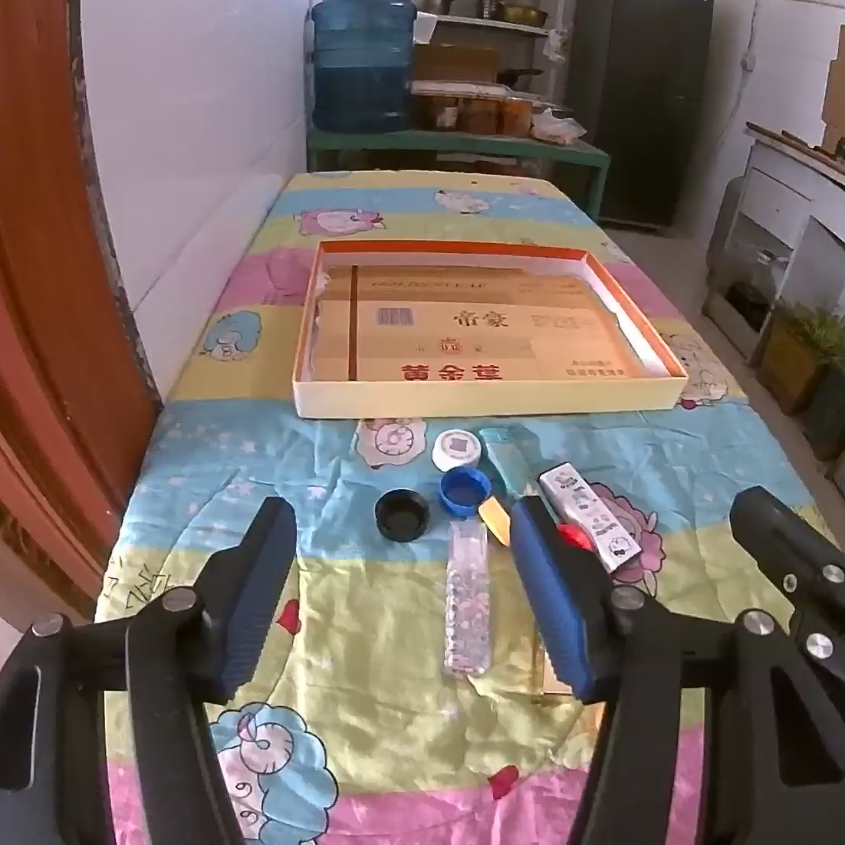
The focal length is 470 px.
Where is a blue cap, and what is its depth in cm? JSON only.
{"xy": [463, 486], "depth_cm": 28.1}
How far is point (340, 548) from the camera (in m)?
0.24
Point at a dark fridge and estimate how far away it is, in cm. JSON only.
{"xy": [642, 22], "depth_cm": 143.4}
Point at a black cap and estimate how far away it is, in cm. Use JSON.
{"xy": [403, 511], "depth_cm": 26.2}
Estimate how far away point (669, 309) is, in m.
0.48
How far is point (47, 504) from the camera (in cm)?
24.8
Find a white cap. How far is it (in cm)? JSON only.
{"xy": [455, 448], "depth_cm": 29.2}
